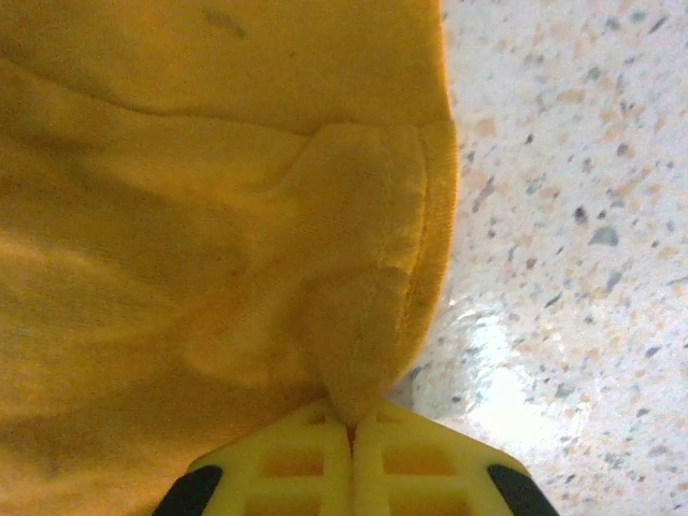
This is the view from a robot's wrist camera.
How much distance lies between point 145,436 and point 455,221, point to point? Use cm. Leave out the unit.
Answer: 8.1
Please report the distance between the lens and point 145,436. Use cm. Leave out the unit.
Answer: 9.2
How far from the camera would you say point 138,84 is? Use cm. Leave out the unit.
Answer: 7.6
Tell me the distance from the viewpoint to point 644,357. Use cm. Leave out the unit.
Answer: 9.0
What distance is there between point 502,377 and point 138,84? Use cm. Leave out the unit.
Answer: 9.4
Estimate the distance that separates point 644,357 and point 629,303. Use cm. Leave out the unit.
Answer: 1.4
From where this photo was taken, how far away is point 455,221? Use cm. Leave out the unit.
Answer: 8.2
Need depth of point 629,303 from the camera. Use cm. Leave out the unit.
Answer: 8.6
